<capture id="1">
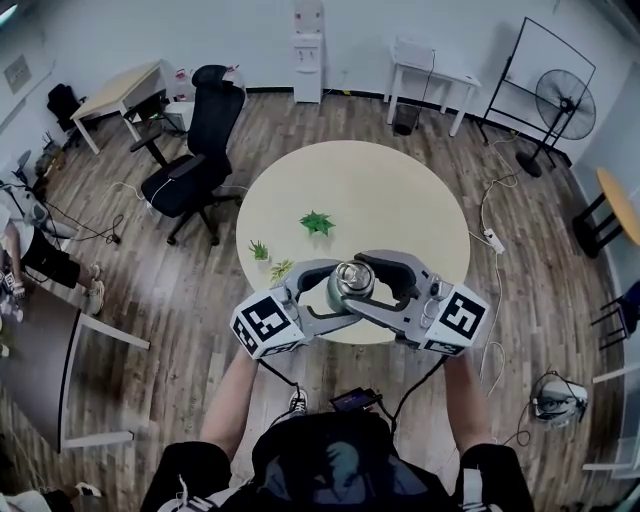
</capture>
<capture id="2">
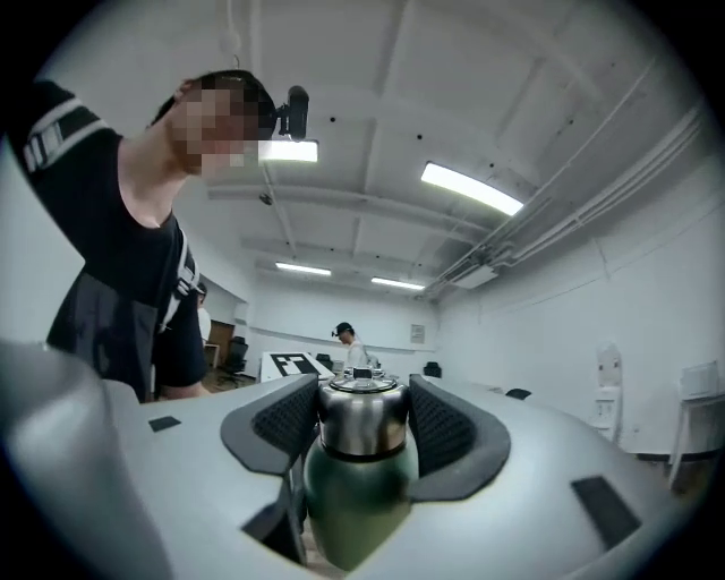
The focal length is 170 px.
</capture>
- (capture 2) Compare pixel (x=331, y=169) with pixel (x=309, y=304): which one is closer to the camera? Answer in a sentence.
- It looks like pixel (x=331, y=169) is nearer.
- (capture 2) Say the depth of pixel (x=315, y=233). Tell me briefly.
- Close to 3.41 m.
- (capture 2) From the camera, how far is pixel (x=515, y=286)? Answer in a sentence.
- The depth is 2.43 m.
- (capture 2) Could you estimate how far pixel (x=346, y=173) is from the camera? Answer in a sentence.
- The camera is 2.18 m from pixel (x=346, y=173).
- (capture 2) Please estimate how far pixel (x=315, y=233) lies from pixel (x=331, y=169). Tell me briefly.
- Somewhere around 1.50 m.
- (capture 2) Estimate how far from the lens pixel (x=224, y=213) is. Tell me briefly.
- About 3.02 m from the camera.
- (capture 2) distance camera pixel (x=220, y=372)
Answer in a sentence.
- It's about 3.60 m away.
